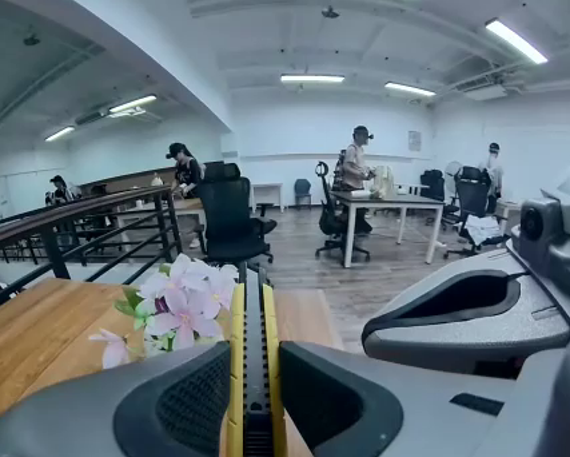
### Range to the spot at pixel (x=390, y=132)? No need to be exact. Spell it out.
sixteen feet

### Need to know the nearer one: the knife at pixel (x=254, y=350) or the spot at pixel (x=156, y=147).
the knife at pixel (x=254, y=350)

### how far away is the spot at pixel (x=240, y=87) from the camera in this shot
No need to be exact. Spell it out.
fourteen feet

